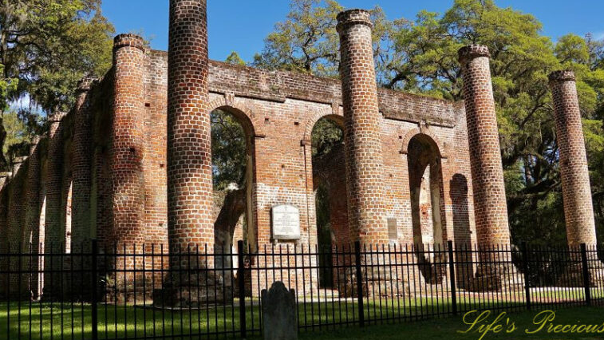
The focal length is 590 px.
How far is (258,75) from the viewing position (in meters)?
19.1

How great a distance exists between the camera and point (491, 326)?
9.69 meters

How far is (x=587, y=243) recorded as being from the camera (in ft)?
66.0

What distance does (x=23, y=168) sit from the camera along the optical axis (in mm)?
26751

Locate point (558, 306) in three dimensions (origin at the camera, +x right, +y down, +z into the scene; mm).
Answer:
(5438, 2904, 12554)

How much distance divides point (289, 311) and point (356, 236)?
7185mm

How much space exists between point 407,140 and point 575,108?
6.06 m

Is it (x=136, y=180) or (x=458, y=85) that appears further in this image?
(x=458, y=85)

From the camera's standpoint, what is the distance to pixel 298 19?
3368 centimetres

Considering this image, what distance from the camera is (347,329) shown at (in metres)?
9.68

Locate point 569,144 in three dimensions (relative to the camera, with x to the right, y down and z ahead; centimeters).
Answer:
(945, -92, 2086)

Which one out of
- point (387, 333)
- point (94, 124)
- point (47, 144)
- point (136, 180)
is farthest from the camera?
point (47, 144)

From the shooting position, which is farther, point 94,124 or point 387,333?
point 94,124

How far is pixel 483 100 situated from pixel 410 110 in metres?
4.53

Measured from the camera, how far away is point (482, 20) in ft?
95.4

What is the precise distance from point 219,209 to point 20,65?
11.8 m

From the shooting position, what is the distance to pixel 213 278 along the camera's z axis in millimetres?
12063

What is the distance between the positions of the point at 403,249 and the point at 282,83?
6.86 m

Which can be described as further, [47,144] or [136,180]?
[47,144]

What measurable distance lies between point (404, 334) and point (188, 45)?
309 inches

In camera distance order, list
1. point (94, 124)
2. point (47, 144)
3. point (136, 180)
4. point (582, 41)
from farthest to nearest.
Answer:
point (582, 41) > point (47, 144) > point (94, 124) > point (136, 180)

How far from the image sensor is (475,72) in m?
18.1

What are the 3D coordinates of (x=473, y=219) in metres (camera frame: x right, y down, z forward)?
(6.61, 1.92, 22.76)
